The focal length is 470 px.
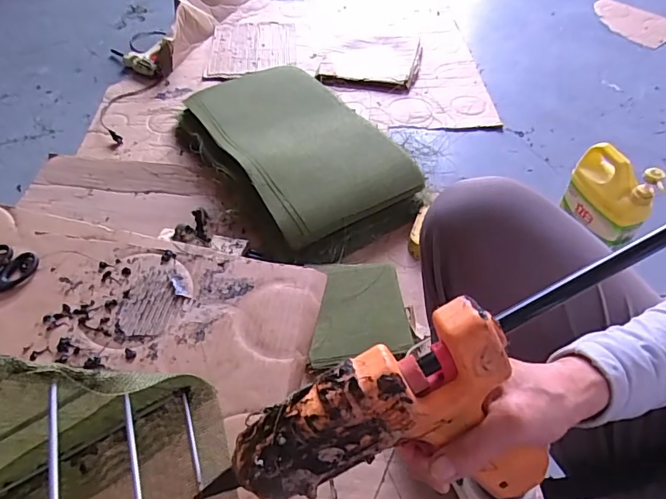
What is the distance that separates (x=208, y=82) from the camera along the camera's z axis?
1378 mm

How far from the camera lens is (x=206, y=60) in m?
1.431

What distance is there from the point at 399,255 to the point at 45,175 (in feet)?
2.776

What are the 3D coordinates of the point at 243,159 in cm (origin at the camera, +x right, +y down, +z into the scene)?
(-18.8, -19.0, 99.8)

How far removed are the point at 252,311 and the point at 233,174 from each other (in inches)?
23.16

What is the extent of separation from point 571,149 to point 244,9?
46.23 inches

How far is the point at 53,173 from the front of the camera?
111.7 centimetres

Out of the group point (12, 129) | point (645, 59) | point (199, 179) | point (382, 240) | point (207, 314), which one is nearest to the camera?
point (207, 314)

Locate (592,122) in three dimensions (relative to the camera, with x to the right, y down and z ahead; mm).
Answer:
(667, -326, 1220)

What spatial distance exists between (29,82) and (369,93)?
99.0cm

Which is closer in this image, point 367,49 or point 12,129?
point 12,129

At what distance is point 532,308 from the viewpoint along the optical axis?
258 millimetres

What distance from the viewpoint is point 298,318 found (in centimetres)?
48.3

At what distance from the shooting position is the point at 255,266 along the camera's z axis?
0.527 m

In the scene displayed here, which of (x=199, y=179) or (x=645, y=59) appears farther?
(x=645, y=59)

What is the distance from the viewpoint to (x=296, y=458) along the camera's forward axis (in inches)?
9.67

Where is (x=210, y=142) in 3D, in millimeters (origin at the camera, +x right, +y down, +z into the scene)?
(-283, -246, 1092)

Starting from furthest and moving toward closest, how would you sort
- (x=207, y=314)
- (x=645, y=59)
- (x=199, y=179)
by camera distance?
(x=645, y=59), (x=199, y=179), (x=207, y=314)

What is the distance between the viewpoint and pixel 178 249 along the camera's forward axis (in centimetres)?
54.5

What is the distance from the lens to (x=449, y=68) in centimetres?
140.1

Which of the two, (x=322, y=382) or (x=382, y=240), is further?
(x=382, y=240)

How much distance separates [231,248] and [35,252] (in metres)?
0.446

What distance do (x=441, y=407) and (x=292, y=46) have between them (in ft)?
4.792
